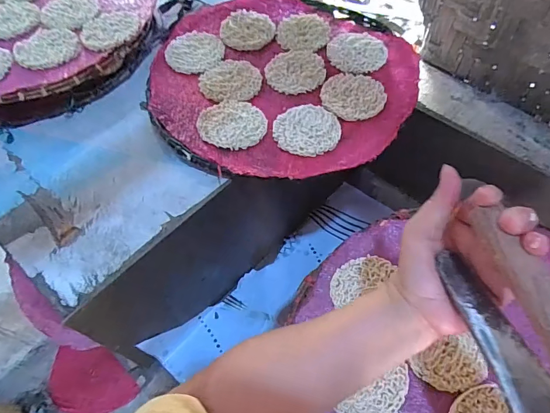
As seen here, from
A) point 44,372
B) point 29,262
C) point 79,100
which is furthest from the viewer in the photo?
point 44,372

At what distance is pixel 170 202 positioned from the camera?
16.88 inches

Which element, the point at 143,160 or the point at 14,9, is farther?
the point at 14,9

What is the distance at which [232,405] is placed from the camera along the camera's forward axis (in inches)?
10.29

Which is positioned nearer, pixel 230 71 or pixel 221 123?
pixel 221 123

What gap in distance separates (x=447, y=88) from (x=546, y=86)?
157 mm

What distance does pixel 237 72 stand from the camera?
0.529m

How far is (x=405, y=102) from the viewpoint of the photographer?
483 millimetres

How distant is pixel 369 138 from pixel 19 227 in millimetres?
400

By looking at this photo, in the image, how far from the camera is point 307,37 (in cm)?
56.5

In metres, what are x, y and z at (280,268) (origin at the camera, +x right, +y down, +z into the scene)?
(0.010, 0.108, 0.634)

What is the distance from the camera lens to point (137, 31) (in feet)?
1.761

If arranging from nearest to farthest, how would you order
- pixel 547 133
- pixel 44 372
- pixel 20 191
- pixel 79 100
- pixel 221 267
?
pixel 20 191 < pixel 79 100 < pixel 221 267 < pixel 547 133 < pixel 44 372

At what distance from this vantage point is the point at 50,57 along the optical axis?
515 millimetres

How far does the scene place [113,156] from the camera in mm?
467

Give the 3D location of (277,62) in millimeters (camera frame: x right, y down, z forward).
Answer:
(5, -192, 541)

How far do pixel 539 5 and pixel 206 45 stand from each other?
49.3 centimetres

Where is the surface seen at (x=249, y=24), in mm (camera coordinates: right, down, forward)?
(-35, -259, 581)

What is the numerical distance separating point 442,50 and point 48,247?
735 millimetres

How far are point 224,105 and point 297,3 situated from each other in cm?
25.2

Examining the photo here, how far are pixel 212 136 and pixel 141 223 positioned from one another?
129 millimetres

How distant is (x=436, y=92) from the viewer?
0.722m

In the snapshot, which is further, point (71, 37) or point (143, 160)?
point (71, 37)
